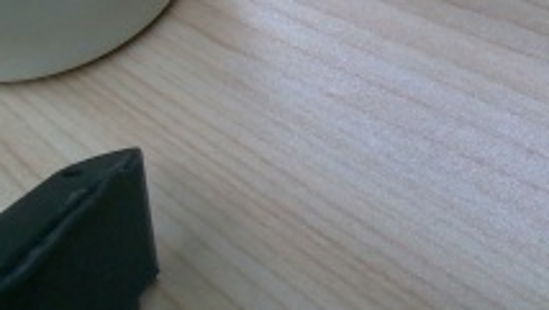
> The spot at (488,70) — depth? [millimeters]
108 millimeters or so.
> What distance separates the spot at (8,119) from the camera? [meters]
Estimated at 0.120 meters.
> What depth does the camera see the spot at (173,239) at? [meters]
Close to 0.104 meters.
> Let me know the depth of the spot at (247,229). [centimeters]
Somewhere near 10.3 centimeters.
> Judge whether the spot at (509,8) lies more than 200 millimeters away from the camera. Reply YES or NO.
NO
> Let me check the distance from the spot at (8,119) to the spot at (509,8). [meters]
They're about 0.105 meters apart.
